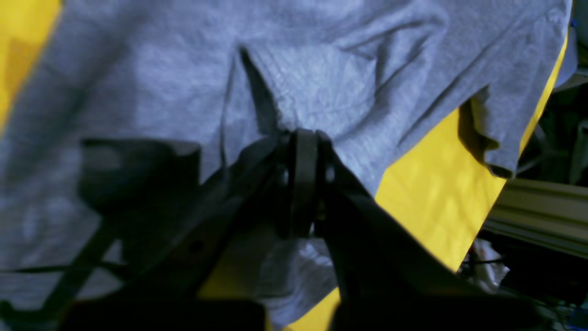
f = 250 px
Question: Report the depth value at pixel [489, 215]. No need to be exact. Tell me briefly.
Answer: Approximately 0.34 m.

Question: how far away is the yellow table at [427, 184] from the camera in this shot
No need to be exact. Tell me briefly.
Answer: Looks like 0.21 m.

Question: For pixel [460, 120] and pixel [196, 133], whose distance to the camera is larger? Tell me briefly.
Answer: Pixel [460, 120].

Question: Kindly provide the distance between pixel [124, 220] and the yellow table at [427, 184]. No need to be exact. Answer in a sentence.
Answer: My estimate is 0.21 m.

